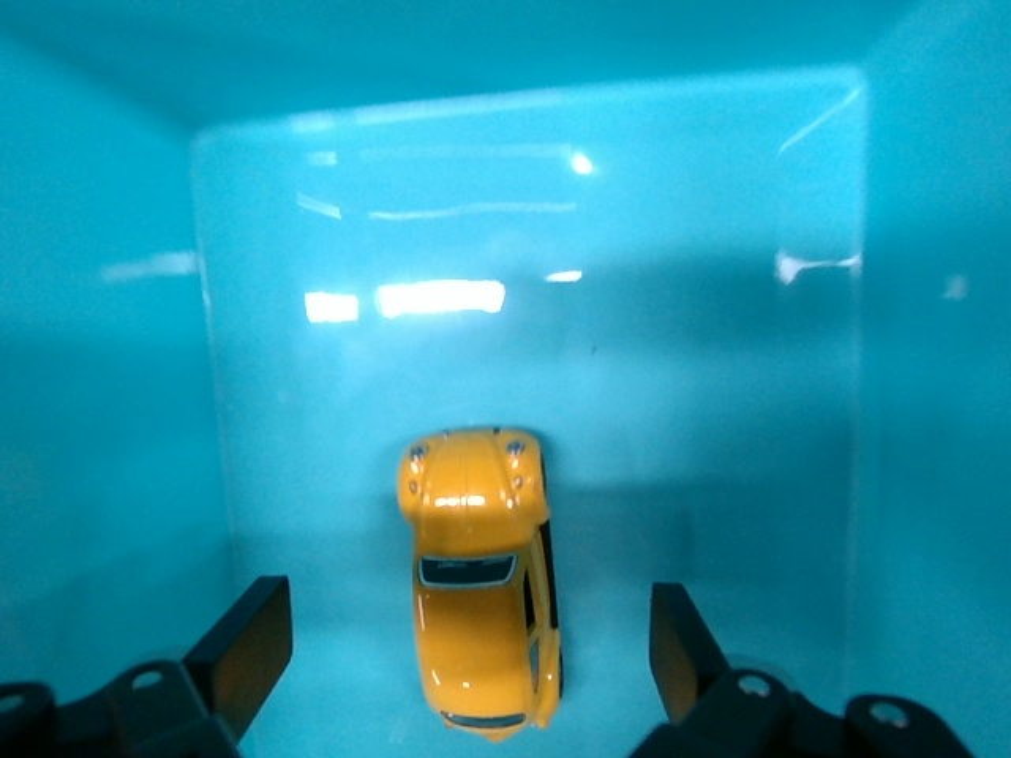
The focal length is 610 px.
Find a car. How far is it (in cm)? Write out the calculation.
Pixel: (471, 496)
Endpoints: (414, 593), (554, 576)
Span in pixels = sqrt((554 - 414)^2 + (593 - 576)^2) = 141 px
True span ≈ 4.8 cm
Distance = focal length * true span / span in pixels = 610 * 4.8 / 141 = 20.8 cm
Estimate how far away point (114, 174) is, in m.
0.181
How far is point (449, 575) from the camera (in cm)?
18.6
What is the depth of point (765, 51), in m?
0.171
